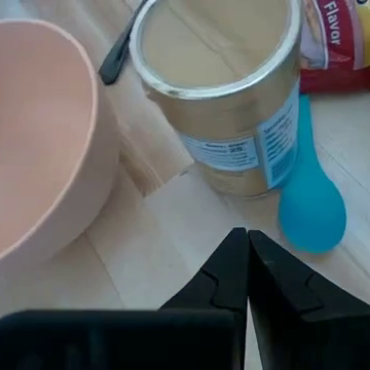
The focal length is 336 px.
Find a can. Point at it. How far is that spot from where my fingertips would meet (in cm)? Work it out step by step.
Where the fingertips would meet: at (249, 243), depth ≈ 10.9 cm
Can: at (219, 91), depth ≈ 10.3 cm
Forward = object depth - fingertip depth = 10.3 - 10.9 = -0.6 cm
Right of the fingertips ≈ -1.0 cm
Down from the fingertips ≈ -4.8 cm
Total distance = √(forward² + right² + down²) = √((-0.6)² + (-1.0)² + (-4.8)²) = 4.9 cm
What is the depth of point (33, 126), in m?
0.235
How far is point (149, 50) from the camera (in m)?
0.116
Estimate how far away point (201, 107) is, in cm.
10.8
